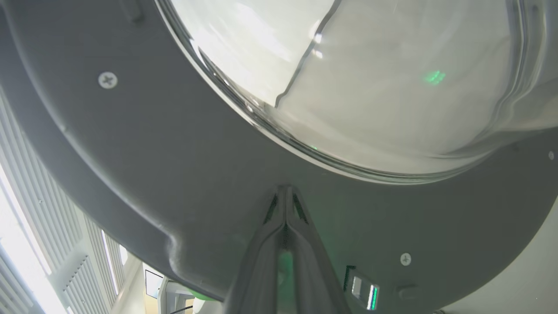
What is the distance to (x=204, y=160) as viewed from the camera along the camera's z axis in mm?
99

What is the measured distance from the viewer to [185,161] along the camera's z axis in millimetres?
98

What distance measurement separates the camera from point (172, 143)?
0.321ft

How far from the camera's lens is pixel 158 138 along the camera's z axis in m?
0.097

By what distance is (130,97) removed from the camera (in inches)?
3.64

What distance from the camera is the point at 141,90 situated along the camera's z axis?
9.2cm

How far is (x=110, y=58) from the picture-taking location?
0.281 feet

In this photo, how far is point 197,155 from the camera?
9.8 cm
